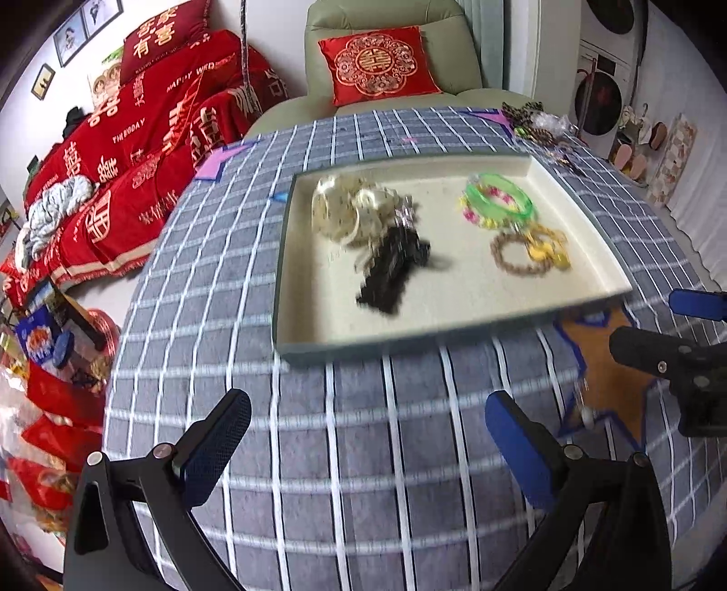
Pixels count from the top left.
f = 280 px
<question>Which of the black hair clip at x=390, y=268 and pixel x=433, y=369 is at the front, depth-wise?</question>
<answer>Pixel x=433, y=369.</answer>
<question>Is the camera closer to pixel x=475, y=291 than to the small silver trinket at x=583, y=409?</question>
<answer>No.</answer>
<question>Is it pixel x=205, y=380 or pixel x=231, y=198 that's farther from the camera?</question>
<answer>Pixel x=231, y=198.</answer>
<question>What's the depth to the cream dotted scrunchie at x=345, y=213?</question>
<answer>Approximately 8.5 in.</answer>
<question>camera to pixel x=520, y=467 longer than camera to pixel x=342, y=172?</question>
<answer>No.</answer>
